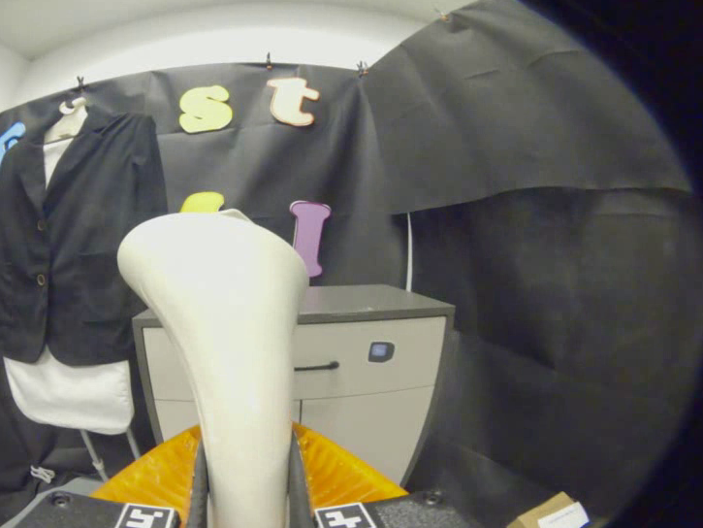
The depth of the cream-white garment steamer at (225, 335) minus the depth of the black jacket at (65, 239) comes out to -0.307 meters.
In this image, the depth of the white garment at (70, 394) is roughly 0.389 meters.
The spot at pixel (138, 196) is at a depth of 0.501 meters.
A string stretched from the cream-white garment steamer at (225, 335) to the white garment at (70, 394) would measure 0.615 meters.
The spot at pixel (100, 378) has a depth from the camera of 0.422 meters.
